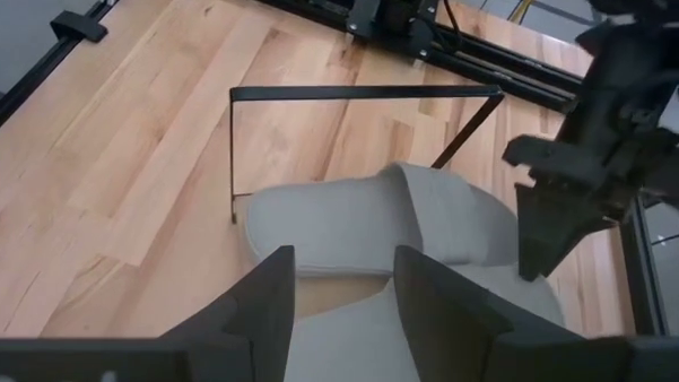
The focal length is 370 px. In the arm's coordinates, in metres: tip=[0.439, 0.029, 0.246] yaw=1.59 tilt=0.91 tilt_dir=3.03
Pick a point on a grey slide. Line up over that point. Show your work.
Grey slide: pixel (385, 226)
Going straight down, the gripper lands at: (277, 358)
Error right in the picture ≈ 0.082 m
Error up in the picture ≈ 0.098 m
Picture right, in the arm's axes = (cos(yaw), sin(yaw)) = (cos(1.59), sin(1.59)) = (-0.019, 1.000)
Picture up, in the arm's axes = (-sin(yaw), cos(yaw)) = (-1.000, -0.019)
Move = error right × picture right + error up × picture up = 0.082 × (-0.019, 1.000) + 0.098 × (-1.000, -0.019) = (-0.100, 0.080) m
New position = tip + move = (0.439, 0.029) + (-0.100, 0.080) = (0.339, 0.109) m
Distance to move = √((-0.100)² + 0.080²) = 0.128 m
Lined up to begin with (within 0.02 m)? 0.128 ≥ 0.02, so no
